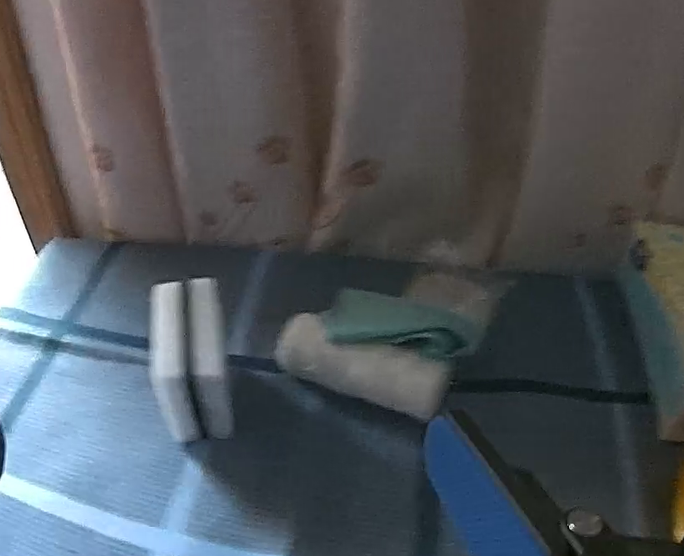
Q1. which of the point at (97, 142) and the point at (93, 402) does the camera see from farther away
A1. the point at (97, 142)

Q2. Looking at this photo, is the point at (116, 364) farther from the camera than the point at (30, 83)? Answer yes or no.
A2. no

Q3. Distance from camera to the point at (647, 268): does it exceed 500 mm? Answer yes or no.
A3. no

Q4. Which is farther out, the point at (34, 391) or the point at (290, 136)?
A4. the point at (290, 136)

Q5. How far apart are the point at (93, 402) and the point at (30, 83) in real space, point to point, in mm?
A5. 229 mm

